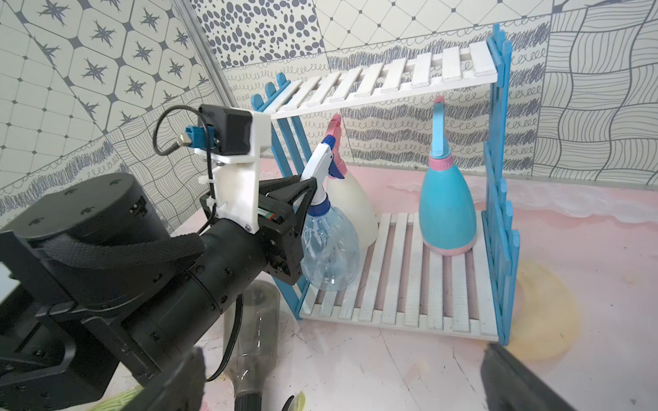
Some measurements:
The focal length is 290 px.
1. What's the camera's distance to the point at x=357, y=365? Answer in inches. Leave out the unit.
15.5
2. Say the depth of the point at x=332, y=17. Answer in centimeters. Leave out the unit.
58.6
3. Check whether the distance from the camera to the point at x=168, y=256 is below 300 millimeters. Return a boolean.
true
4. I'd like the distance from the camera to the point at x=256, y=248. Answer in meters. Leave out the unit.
0.249
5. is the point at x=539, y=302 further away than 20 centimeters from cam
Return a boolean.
true
